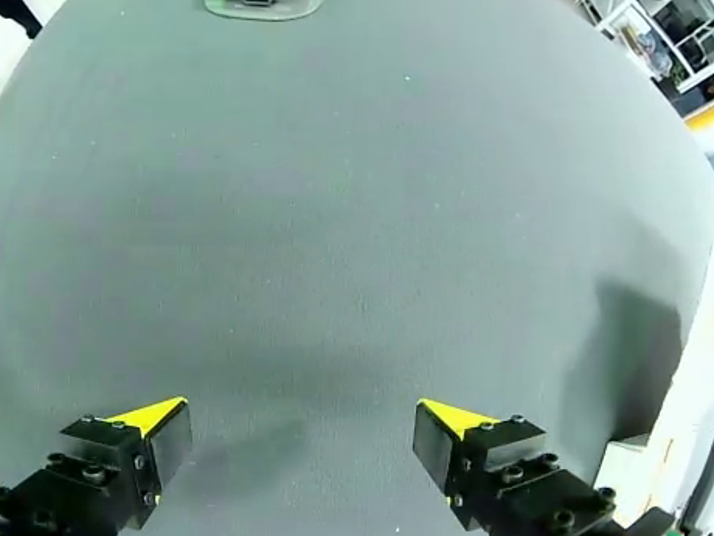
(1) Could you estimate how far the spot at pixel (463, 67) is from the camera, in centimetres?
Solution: roughly 18.3 cm
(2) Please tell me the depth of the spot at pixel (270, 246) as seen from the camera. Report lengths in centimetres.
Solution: roughly 14.2 cm
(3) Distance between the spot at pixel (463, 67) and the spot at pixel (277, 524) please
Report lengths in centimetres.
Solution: roughly 29.0 cm
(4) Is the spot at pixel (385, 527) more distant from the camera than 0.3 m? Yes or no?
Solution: no
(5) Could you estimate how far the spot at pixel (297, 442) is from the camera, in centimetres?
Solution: roughly 13.3 cm
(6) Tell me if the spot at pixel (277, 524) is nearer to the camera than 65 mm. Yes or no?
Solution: no
